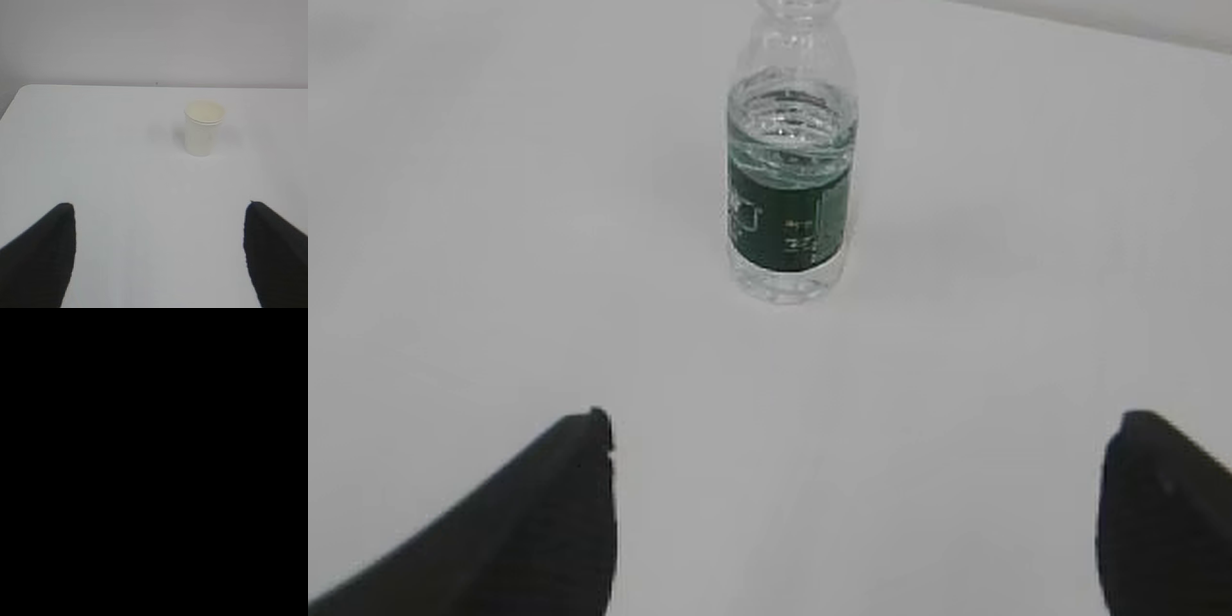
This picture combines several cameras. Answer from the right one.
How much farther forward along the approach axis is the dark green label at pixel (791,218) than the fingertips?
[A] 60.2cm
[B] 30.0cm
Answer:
[B]
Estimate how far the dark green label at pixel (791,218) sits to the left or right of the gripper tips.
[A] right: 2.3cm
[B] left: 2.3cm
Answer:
[B]
